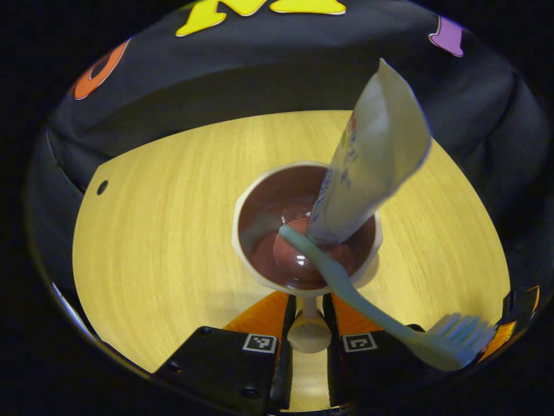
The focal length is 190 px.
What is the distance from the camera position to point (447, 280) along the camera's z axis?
18.6cm

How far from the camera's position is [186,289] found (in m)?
0.247

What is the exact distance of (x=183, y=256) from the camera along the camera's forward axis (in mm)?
279

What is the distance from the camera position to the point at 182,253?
282 millimetres

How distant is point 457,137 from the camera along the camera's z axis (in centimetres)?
37.5

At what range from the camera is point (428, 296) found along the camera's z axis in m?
0.182

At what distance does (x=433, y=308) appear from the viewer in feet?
0.552
